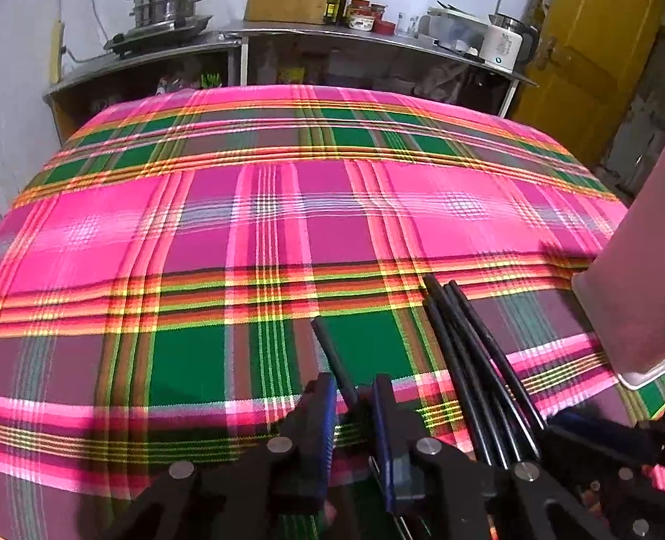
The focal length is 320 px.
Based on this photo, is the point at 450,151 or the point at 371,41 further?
the point at 371,41

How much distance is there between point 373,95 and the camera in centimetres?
38.9

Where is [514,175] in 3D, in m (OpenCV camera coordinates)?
(0.185, -0.102, 0.283)

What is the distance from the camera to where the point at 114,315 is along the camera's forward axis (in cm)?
13.3

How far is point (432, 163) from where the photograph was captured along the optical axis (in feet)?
0.856

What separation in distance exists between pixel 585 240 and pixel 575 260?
49mm

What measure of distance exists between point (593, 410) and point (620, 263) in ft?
0.322

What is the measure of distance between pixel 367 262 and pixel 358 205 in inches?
1.92

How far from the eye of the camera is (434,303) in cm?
15.9

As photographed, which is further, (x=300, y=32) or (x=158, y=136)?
(x=300, y=32)

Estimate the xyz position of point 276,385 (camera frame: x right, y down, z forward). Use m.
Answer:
(-0.023, 0.046, 0.123)

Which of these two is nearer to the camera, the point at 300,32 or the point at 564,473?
the point at 564,473

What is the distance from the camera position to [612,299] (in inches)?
6.04

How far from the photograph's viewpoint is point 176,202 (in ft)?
0.629

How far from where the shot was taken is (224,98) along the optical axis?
1.117ft

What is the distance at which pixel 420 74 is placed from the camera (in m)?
1.228

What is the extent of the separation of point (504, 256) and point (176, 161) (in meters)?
0.255
